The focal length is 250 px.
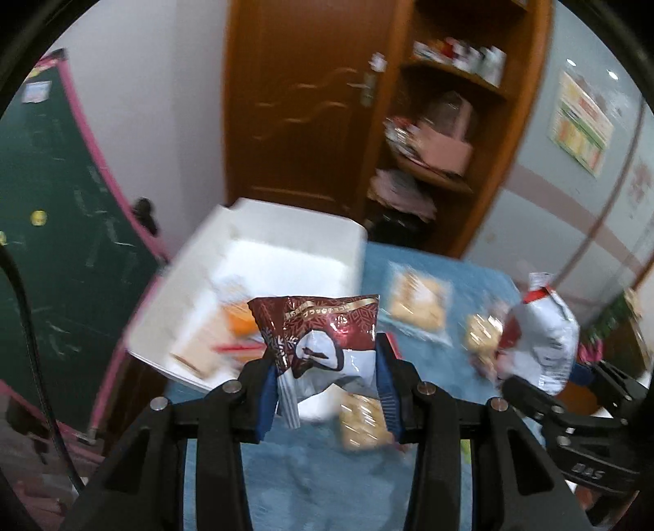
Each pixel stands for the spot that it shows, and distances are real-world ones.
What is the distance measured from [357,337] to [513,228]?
105.5cm

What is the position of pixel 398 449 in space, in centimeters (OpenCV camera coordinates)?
(9.3, 21.7, 25.3)

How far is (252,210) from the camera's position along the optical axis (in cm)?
42.4

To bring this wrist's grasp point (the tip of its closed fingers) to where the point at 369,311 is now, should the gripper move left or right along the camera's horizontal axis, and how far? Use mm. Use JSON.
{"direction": "right", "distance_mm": 20}

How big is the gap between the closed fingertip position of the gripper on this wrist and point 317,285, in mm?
292

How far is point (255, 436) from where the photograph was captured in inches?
2.41

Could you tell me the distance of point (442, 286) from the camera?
43.3 centimetres

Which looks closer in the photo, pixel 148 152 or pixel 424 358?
pixel 424 358

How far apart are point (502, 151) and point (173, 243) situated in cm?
141.3

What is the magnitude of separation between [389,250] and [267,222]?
25.3cm

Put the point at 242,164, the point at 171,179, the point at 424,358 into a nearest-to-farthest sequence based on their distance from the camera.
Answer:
1. the point at 424,358
2. the point at 171,179
3. the point at 242,164

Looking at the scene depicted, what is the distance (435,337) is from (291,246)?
0.298 meters

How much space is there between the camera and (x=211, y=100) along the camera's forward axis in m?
0.976

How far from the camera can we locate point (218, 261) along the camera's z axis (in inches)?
16.50

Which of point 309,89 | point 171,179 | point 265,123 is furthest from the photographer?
point 265,123

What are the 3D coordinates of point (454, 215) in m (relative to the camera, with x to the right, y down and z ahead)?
(0.534, -0.256, 0.917)

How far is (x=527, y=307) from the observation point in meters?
0.103

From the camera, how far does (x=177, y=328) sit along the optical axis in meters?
0.317

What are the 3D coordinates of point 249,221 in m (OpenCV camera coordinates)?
(-0.138, -0.103, 0.441)

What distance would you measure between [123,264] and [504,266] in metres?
1.386

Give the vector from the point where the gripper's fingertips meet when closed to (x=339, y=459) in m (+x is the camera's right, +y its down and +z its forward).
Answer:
(0.017, 0.180, 0.110)

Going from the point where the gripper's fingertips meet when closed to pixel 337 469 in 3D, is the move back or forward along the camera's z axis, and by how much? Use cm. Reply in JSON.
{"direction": "forward", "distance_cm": 10.1}

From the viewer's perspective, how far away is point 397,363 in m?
0.088

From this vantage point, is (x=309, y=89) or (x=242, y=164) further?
(x=242, y=164)

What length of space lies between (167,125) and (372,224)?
1.096 m

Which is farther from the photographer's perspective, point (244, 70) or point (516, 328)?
point (244, 70)

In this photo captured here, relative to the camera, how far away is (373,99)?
1.048 m
